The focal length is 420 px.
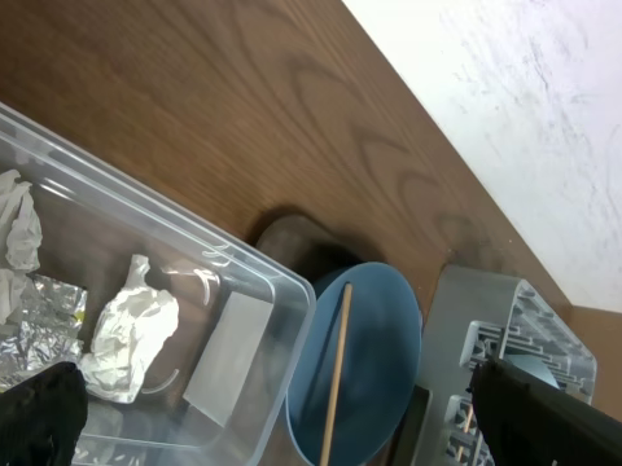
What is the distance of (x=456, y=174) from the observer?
2.060 feet

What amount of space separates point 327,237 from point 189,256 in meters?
0.151

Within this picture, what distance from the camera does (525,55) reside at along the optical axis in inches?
16.92

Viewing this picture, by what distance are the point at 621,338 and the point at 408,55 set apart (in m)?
0.897

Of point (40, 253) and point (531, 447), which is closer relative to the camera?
point (531, 447)

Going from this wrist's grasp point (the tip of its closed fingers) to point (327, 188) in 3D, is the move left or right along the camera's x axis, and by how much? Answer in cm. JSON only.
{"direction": "right", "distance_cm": 2.4}

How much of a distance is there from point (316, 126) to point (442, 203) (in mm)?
262

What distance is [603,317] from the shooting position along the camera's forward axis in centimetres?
103.7

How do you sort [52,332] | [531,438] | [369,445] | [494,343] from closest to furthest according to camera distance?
1. [531,438]
2. [52,332]
3. [369,445]
4. [494,343]

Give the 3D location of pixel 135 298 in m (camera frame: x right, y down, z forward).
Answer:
(-0.115, 0.043, 0.265)

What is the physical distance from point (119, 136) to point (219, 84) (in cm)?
9.6

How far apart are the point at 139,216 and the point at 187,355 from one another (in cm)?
12.0

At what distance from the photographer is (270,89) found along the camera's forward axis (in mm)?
377

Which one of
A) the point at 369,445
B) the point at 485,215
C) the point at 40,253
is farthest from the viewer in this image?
the point at 485,215

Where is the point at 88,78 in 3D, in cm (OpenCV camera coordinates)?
(-14.9, -10.4, 26.9)

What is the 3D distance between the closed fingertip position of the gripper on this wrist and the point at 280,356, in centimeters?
19.5

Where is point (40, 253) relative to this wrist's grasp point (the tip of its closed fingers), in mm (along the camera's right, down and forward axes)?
(-162, -21, 156)

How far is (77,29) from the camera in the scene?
262 mm

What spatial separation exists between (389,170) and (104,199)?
0.338 m

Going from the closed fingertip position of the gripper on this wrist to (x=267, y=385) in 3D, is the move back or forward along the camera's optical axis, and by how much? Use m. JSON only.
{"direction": "forward", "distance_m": 0.185}

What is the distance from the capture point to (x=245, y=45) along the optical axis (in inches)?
14.01

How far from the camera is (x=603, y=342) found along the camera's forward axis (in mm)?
1016

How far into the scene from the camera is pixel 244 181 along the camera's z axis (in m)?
0.362

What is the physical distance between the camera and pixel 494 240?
2.402ft

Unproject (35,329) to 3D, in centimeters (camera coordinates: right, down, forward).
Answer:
(-15.2, 5.3, 21.9)

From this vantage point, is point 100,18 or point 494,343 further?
point 494,343

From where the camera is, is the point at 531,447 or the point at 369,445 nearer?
the point at 531,447
